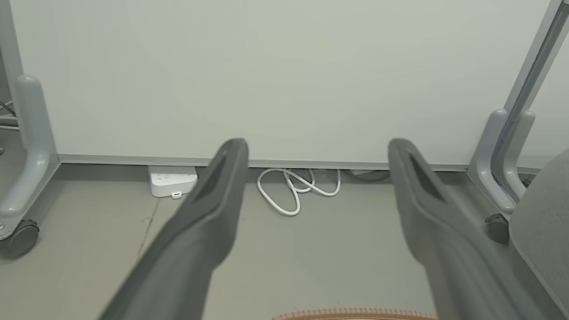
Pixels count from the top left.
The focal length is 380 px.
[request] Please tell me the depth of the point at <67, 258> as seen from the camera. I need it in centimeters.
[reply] 69.0 centimeters
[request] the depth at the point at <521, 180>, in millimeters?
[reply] 938 millimeters
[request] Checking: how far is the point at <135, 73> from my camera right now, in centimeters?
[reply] 69.5 centimeters
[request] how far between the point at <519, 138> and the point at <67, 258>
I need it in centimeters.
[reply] 97.2 centimeters
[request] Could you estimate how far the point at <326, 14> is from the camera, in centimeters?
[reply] 64.9 centimeters
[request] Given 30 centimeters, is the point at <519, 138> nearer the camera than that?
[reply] No
